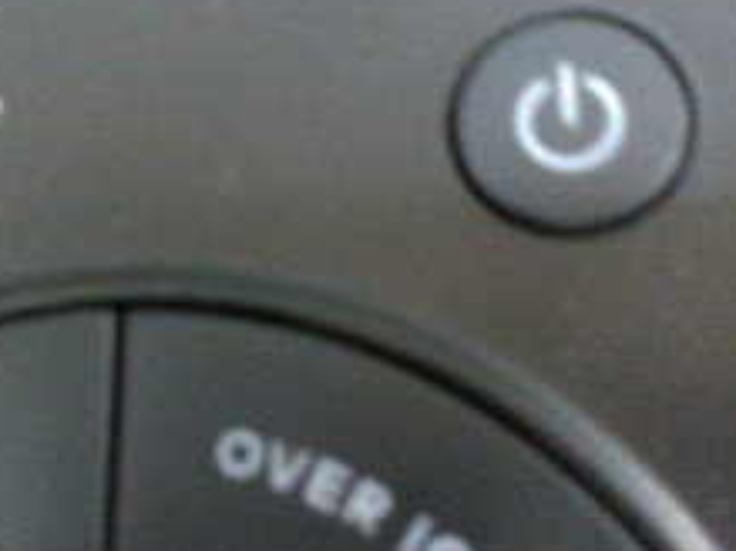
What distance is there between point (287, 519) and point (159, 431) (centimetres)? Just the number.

0.8

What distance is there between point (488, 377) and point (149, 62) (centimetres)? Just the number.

2.6

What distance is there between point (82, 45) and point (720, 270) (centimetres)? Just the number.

3.6

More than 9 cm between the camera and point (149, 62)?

No.

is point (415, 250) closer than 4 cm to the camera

No.

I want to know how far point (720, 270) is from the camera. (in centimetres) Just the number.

5.2

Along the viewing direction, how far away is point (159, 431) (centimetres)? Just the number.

5.1

